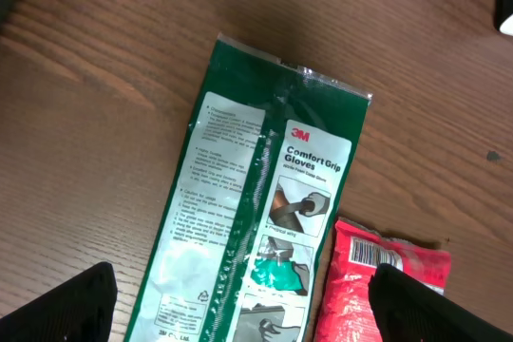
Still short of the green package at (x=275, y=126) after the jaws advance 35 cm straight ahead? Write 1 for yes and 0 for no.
0
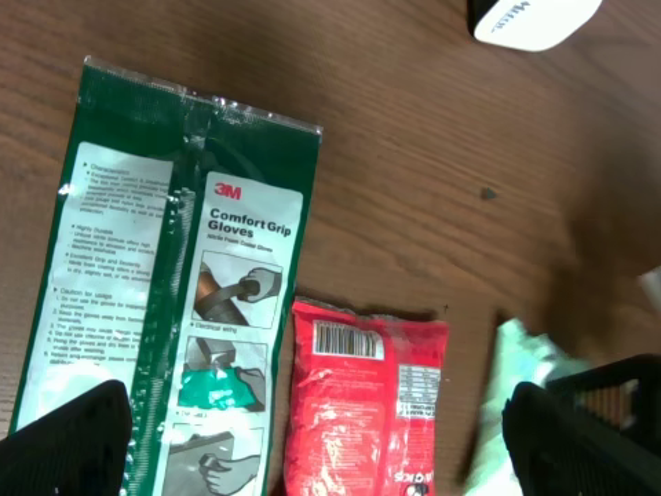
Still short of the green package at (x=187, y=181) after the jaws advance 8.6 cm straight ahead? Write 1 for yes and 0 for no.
1
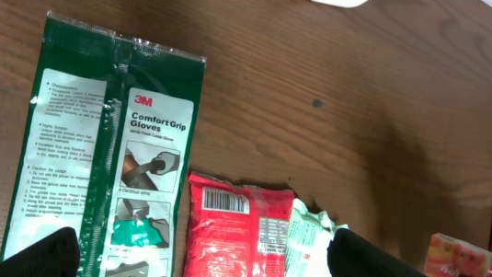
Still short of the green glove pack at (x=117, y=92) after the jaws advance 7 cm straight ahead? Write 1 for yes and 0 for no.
1
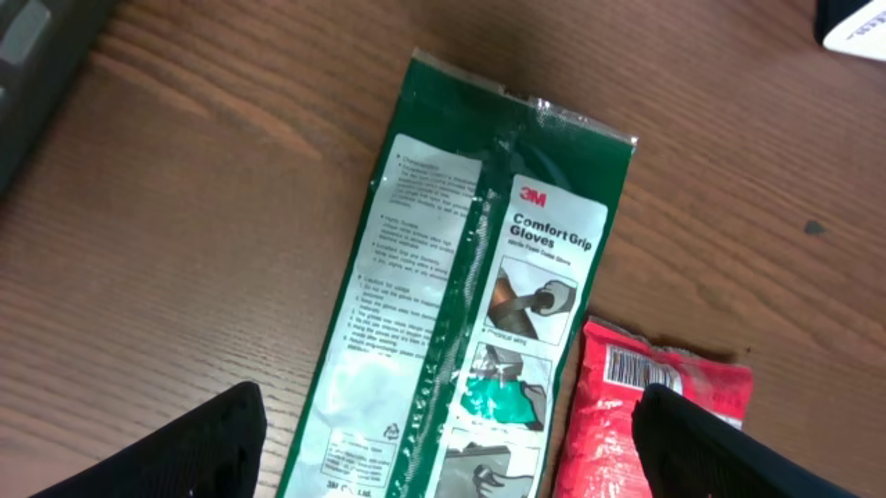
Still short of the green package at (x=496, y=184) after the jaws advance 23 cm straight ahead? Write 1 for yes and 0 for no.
0
